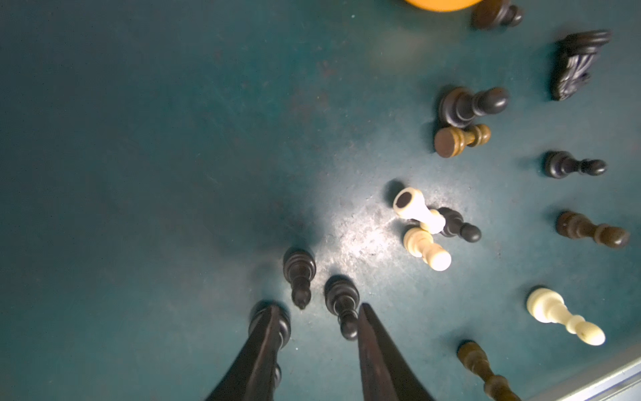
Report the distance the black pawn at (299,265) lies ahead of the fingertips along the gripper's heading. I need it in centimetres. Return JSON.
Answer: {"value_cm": 3.3}
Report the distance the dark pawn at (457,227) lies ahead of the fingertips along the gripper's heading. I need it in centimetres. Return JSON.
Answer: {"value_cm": 4.4}
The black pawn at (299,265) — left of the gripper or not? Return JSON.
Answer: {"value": true}
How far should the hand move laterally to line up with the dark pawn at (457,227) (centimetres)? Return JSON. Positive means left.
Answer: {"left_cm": -7.9}
